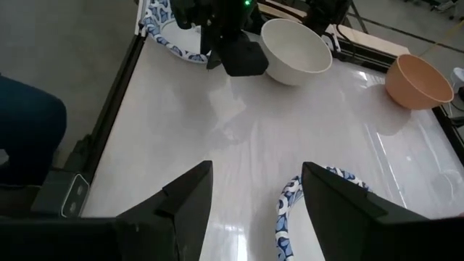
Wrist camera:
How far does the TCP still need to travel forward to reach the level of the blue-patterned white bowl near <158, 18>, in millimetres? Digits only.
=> 401
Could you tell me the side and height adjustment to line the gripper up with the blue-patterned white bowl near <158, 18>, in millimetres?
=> 161 left, then 102 up
